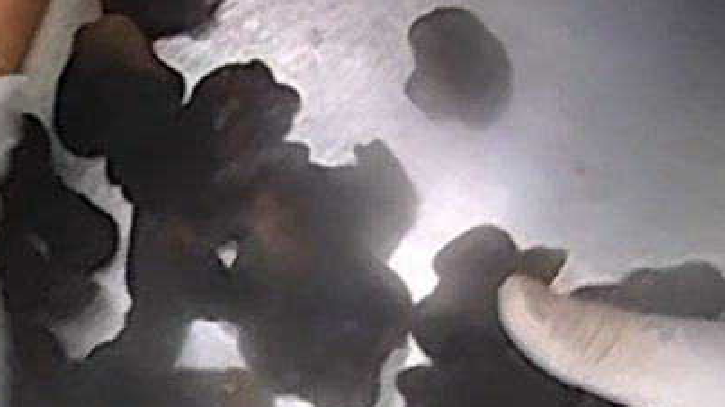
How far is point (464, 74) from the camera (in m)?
0.357
